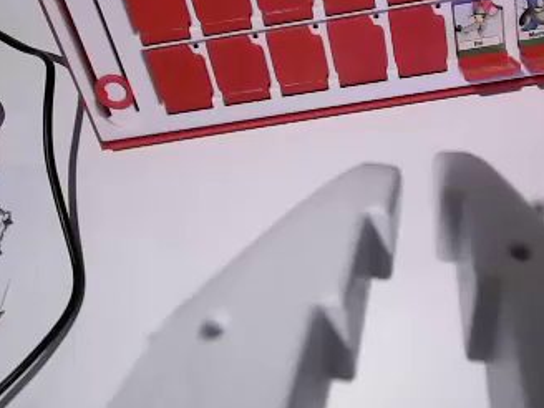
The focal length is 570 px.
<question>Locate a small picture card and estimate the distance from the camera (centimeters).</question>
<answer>(478, 25), 26.4 cm</answer>
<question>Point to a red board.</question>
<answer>(332, 108)</answer>
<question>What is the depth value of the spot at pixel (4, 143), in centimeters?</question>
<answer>35.8</answer>
